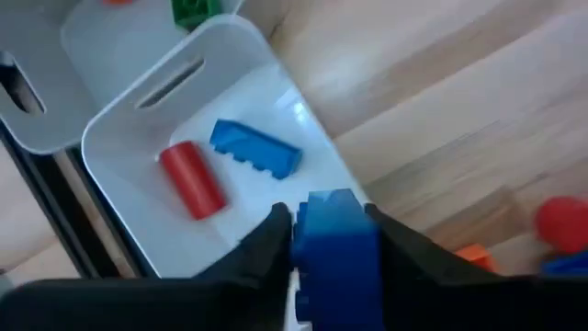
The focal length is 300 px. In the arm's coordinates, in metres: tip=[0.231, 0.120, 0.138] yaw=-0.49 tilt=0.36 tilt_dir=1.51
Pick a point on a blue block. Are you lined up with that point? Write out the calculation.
Blue block: pixel (254, 147)
Going straight down, the gripper lands at: (324, 219)
Error right in the picture ≈ -0.056 m
Error up in the picture ≈ 0.031 m
Picture right, in the arm's axes = (cos(yaw), sin(yaw)) = (cos(-0.49), sin(-0.49)) = (0.882, -0.471)
Picture up, in the arm's axes = (-sin(yaw), cos(yaw)) = (0.471, 0.882)
Move = error right × picture right + error up × picture up = -0.056 × (0.882, -0.471) + 0.031 × (0.471, 0.882) = (-0.035, 0.054) m
Goal = tip + move = (0.231, 0.120) + (-0.035, 0.054) = (0.196, 0.174) m
Length of the move = √((-0.035)² + 0.054²) = 0.064 m
Lined up (within 0.02 m)? 0.064 ≥ 0.02, so no
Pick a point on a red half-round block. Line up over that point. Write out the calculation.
Red half-round block: pixel (185, 165)
Going straight down, the gripper lands at: (324, 219)
Error right in the picture ≈ -0.115 m
Error up in the picture ≈ 0.019 m
Picture right, in the arm's axes = (cos(yaw), sin(yaw)) = (cos(-0.49), sin(-0.49)) = (0.882, -0.471)
Picture up, in the arm's axes = (-sin(yaw), cos(yaw)) = (0.471, 0.882)
Move = error right × picture right + error up × picture up = -0.115 × (0.882, -0.471) + 0.019 × (0.471, 0.882) = (-0.092, 0.071) m
Goal = tip + move = (0.231, 0.120) + (-0.092, 0.071) = (0.139, 0.191) m
Length of the move = √((-0.092)² + 0.071²) = 0.116 m
Already lined up (within 0.02 m)? 0.116 ≥ 0.02, so no
